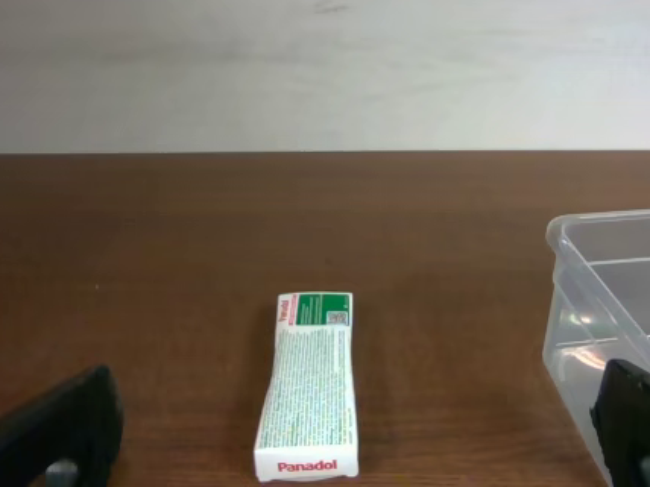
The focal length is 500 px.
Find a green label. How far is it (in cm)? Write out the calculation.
Pixel: (322, 307)
Edge pixels: (298, 308), (348, 310)
Size in the image = √((348 − 298)² + (310 − 308)²) = 50 px
True size ≈ 3.3 cm
Depth = focal length × true size / size in the image = 500 × 3.3 / 50 = 33.0 cm
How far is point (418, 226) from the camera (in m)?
0.468
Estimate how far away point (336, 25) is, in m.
0.549
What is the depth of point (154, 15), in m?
0.544
